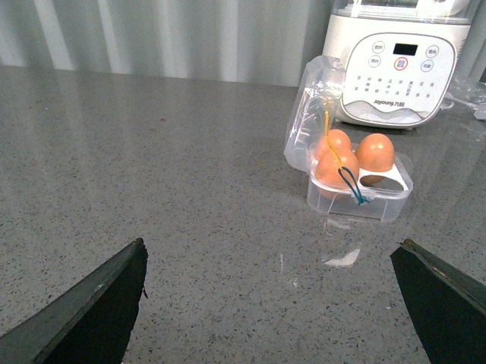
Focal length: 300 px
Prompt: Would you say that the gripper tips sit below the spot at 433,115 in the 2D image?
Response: Yes

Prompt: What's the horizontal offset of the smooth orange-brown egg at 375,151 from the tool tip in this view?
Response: Right 0.134 metres

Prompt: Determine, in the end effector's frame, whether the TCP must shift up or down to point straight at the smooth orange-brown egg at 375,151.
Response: Down

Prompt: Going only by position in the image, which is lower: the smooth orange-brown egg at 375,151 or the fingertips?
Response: The fingertips

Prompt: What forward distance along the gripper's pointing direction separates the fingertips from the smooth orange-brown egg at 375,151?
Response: 0.222 metres

